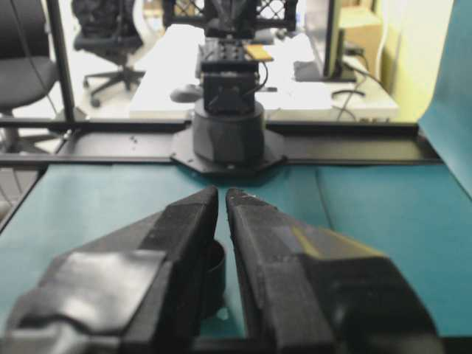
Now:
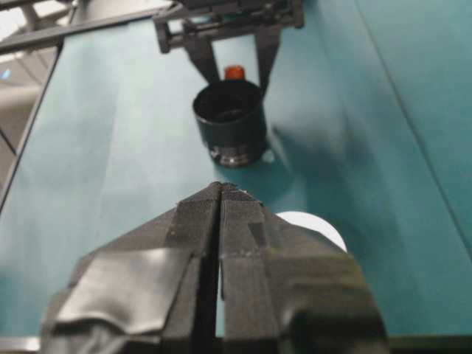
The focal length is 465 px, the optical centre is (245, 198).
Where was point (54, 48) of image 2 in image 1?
[36, 172]
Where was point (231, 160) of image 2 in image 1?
hidden
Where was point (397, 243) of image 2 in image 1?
out of view
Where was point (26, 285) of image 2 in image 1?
out of view
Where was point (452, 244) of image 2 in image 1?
out of view
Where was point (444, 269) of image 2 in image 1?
out of view
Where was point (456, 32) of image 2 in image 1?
[403, 231]
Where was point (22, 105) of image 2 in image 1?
out of view
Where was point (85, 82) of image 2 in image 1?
[59, 209]
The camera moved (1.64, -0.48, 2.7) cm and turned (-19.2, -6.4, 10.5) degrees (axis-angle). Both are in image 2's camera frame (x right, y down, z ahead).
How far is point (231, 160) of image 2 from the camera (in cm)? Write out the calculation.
Match in image 1: hidden, so can't triangulate
Depth by eye ~ 48.0 cm
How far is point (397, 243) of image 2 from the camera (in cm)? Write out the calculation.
Match in image 1: out of view, so can't triangulate
Depth by eye ~ 39.1 cm
